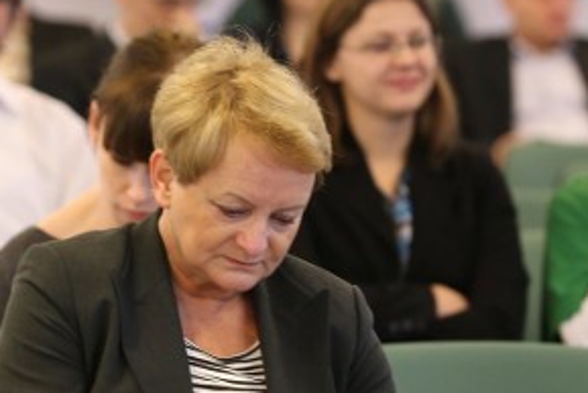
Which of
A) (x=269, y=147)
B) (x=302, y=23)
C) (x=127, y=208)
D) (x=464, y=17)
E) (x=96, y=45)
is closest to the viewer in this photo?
(x=269, y=147)

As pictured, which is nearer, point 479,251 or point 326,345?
point 326,345

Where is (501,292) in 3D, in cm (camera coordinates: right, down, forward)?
(39, 18, 643)

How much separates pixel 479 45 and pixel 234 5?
2392 millimetres

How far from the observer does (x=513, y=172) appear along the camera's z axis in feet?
31.0

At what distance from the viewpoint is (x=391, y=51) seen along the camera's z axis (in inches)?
252

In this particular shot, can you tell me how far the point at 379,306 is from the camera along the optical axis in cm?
633

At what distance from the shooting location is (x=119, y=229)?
14.1ft

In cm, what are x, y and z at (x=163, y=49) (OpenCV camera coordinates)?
(-20, -22, 510)

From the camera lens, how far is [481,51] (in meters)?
11.7

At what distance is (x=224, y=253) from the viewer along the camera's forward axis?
412 cm

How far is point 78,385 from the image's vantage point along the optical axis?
13.5 ft

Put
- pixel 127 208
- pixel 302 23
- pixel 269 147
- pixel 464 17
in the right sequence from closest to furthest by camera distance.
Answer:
1. pixel 269 147
2. pixel 127 208
3. pixel 302 23
4. pixel 464 17

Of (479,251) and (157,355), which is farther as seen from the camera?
(479,251)

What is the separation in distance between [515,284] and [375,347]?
2.12 m

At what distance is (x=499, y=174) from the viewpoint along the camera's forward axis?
6562mm

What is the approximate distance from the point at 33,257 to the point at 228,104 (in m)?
0.32

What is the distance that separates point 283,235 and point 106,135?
2.80 feet

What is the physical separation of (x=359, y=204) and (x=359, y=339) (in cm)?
205

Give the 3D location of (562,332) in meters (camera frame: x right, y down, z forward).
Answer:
(0.49, 0.25, 6.27)

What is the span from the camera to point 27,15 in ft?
34.1

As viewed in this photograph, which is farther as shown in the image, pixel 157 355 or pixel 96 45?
pixel 96 45

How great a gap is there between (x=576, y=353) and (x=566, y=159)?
165 inches
